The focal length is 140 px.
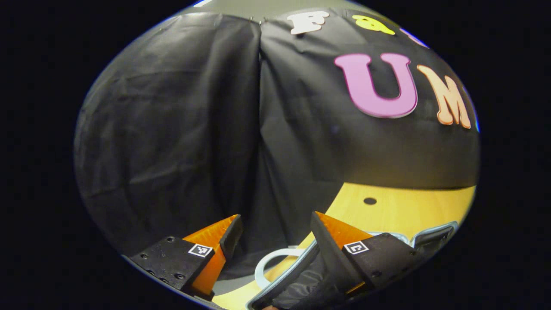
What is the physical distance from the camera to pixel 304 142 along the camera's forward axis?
602mm

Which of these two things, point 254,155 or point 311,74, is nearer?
point 311,74

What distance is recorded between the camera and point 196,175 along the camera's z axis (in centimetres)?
45.2

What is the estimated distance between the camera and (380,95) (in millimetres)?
331

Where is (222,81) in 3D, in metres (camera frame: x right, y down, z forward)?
(-0.217, -0.367, 0.462)

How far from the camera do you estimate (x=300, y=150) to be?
61.5cm

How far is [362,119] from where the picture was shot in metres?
0.420

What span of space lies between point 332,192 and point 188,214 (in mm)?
642

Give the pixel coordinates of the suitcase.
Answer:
(434, 230)

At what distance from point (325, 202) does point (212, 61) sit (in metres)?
0.924

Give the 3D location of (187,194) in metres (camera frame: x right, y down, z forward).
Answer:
(-0.329, 0.155, 0.425)

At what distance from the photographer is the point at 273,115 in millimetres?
610

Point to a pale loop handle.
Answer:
(267, 265)

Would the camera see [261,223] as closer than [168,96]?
No

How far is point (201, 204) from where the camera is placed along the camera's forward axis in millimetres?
460

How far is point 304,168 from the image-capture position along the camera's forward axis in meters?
0.628

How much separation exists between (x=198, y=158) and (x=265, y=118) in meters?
0.363

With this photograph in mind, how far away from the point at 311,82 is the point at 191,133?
51.6cm

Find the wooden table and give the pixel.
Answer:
(400,211)

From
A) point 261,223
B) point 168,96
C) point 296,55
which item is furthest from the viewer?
point 261,223
